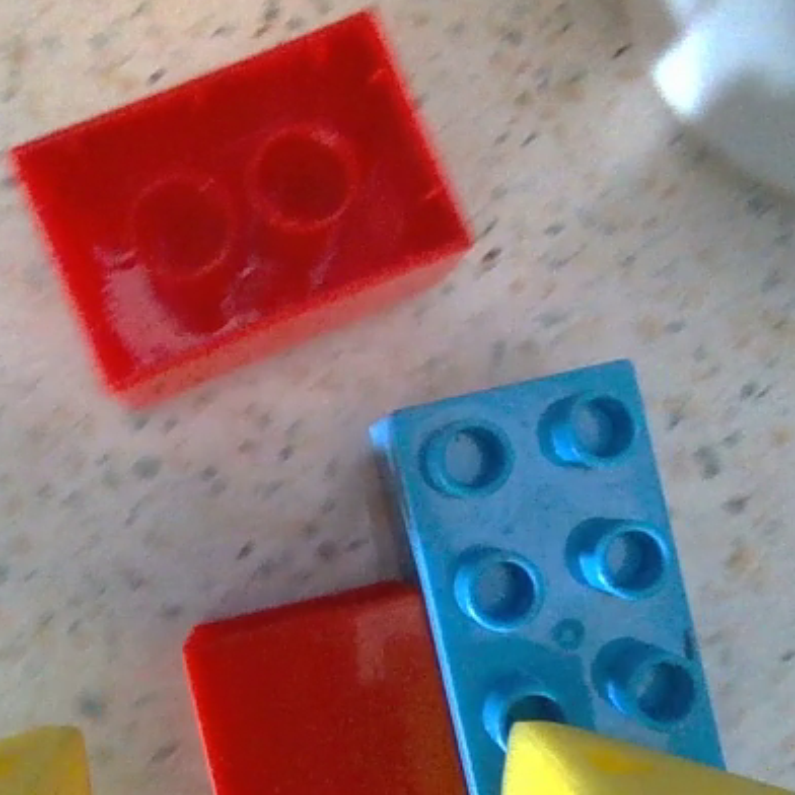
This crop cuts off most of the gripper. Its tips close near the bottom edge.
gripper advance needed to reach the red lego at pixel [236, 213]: 3.1 cm
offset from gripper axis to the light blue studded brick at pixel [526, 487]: 2.9 cm to the right / 2.6 cm up
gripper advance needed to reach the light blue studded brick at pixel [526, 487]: 2.0 cm
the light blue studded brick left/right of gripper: right
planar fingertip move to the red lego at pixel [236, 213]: 0.7 cm to the left / 5.8 cm up
